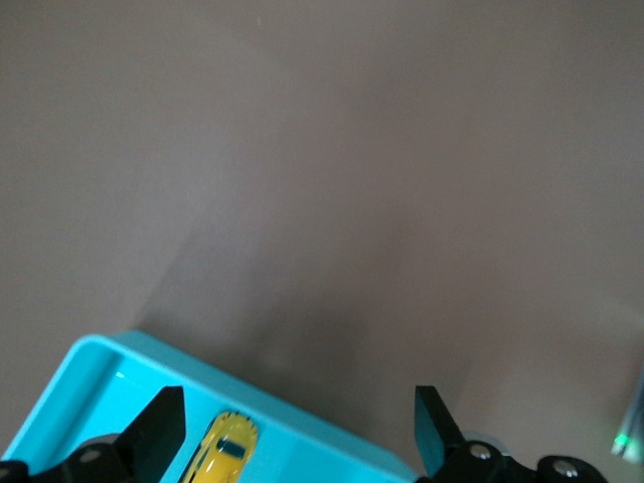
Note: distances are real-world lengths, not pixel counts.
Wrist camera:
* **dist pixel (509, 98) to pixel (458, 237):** 7.2 in
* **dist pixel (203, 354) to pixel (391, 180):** 10.3 in
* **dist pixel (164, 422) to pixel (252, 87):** 13.4 in
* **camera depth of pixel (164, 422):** 5.2 in
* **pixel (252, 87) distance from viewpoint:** 15.4 in
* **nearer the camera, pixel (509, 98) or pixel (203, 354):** pixel (203, 354)
